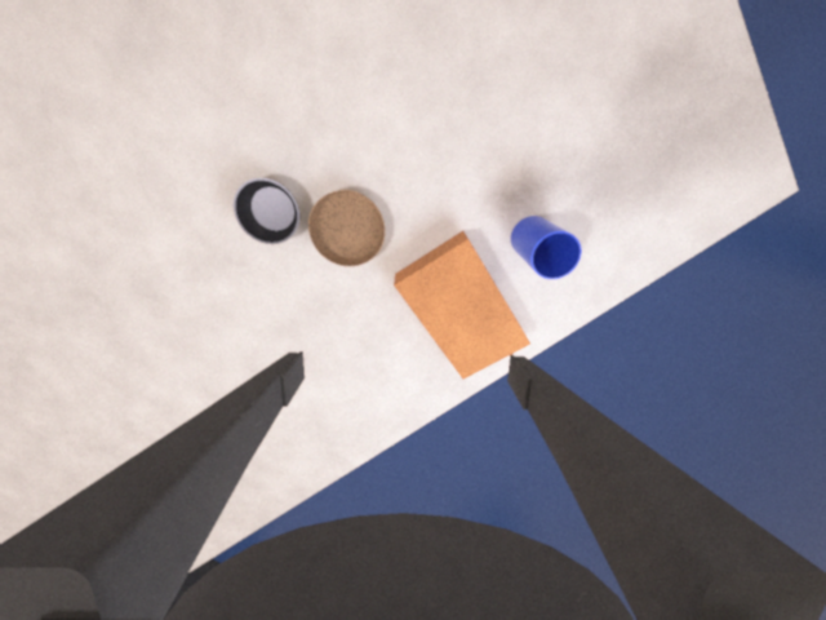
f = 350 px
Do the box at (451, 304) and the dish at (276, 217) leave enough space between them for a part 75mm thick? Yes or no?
yes
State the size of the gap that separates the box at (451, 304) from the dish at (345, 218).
about 40mm
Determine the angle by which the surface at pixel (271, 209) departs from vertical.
about 90 degrees
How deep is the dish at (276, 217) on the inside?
about 22mm
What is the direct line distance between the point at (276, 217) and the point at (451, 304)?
about 255mm
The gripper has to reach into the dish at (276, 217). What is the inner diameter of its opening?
about 75mm
